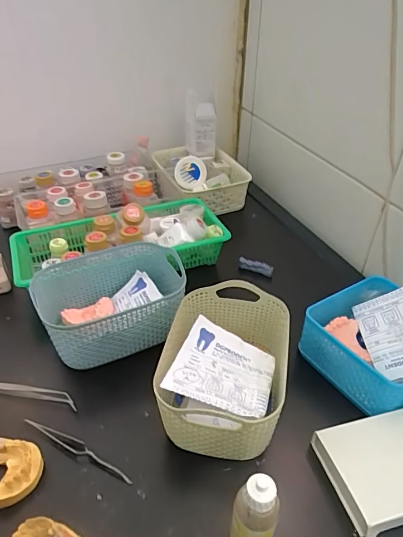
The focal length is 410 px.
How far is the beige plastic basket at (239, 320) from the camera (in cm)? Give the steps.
Edges: (228, 280), (228, 460)
True span ~ 18.6 cm
Span in the image = 460 - 280 = 180 px
Distance = focal length * true span / span in the image = 410 * 18.6 / 180 = 42.4 cm
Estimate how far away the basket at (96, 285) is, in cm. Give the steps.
Edges: (41, 323), (186, 277)
True span ~ 18.7 cm
Span in the image = sqrt((186 - 41)**2 + (323 - 277)**2) = 152 px
Distance = focal length * true span / span in the image = 410 * 18.7 / 152 = 50.4 cm
